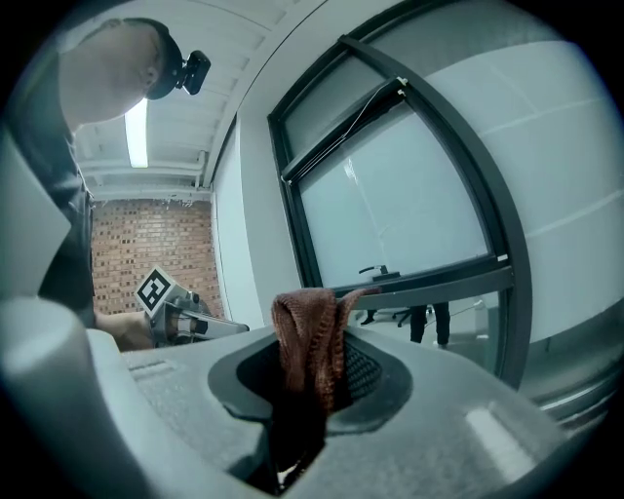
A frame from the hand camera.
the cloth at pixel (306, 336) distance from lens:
75 millimetres.
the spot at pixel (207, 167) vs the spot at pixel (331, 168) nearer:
The spot at pixel (331, 168).
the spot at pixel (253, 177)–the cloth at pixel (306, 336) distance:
1015 millimetres.
